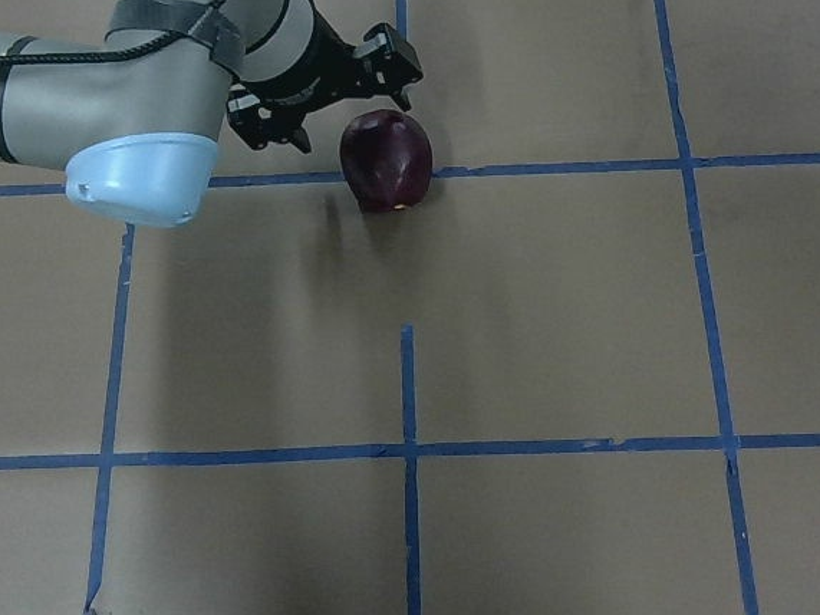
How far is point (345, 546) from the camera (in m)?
0.757
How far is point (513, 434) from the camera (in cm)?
78.6
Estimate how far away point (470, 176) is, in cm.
88.0
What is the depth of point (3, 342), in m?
0.837
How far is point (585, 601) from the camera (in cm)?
73.7
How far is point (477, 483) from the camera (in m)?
0.772
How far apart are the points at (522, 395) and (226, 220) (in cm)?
29.2
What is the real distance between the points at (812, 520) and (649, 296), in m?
0.203
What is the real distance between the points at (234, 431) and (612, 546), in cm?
30.2
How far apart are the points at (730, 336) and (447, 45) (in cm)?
36.0
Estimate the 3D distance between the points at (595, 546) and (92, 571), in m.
0.379
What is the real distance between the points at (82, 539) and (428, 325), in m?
0.316
